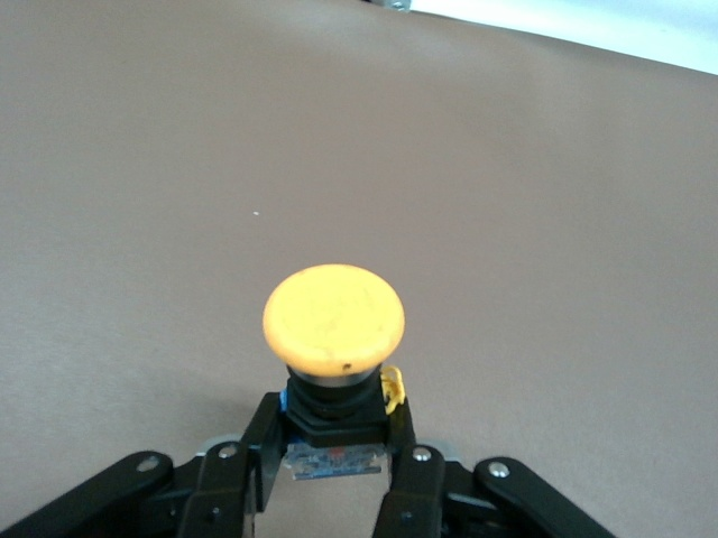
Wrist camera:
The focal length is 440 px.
depth reading for the button seen at (333, 336) - 114 mm
viewer distance to point (10, 321) - 232 mm
depth of point (618, 383) - 249 mm
